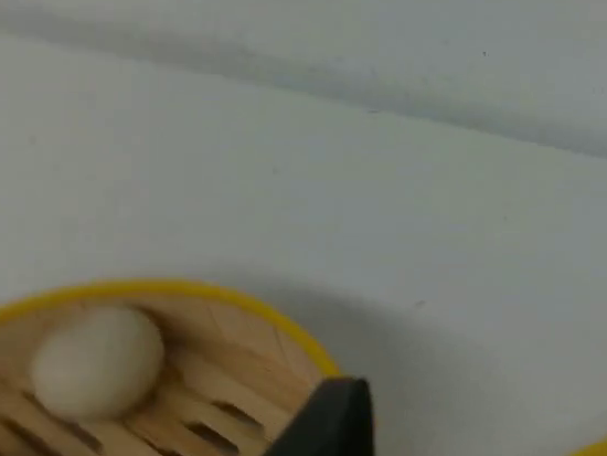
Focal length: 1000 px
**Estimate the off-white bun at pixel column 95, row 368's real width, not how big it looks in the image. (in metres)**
roughly 0.053 metres

